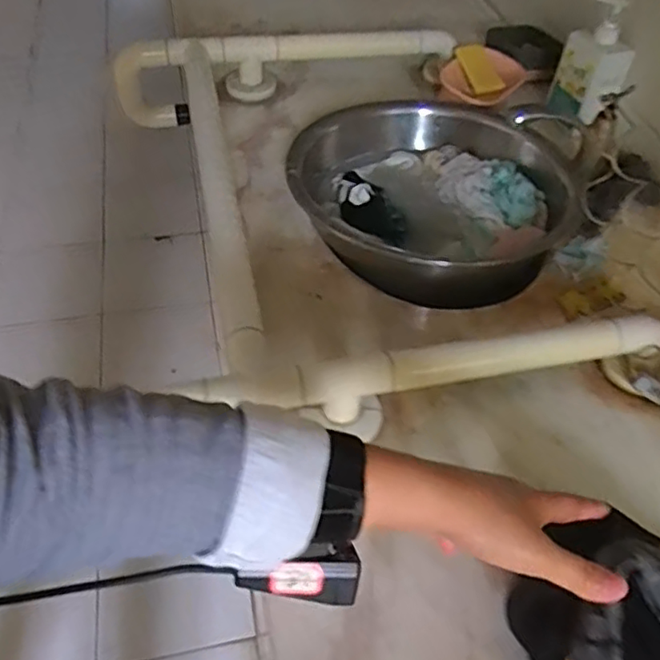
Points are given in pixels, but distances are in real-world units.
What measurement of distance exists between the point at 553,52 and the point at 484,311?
492 mm

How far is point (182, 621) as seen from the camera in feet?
3.905

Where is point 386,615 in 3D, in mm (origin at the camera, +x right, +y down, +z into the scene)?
(44, 223, 482)

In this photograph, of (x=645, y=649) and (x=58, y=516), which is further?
(x=645, y=649)

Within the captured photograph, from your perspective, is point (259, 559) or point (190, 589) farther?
point (190, 589)

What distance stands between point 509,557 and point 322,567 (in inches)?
4.08

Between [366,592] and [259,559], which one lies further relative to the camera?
[366,592]

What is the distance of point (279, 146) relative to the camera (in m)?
0.845

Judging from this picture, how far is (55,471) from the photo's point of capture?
10.12 inches

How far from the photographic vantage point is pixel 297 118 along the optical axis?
89.7cm

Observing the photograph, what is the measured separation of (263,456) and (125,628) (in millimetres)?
1077

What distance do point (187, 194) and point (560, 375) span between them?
56.07 inches

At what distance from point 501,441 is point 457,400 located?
0.056m

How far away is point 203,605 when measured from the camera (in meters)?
1.201

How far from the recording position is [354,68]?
38.19 inches

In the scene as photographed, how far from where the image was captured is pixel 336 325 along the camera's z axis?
66.5cm

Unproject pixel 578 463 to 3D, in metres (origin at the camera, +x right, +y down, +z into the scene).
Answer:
(0.233, 0.125, 0.579)

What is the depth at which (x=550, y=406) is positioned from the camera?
0.601 metres

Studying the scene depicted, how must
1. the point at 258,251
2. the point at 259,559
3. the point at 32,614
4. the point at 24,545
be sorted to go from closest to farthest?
the point at 24,545 < the point at 259,559 < the point at 258,251 < the point at 32,614

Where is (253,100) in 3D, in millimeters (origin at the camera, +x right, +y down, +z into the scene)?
(-113, -340, 916)

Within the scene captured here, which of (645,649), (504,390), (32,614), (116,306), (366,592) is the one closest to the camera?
(645,649)

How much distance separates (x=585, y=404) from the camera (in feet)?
1.987

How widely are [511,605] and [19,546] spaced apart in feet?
1.139
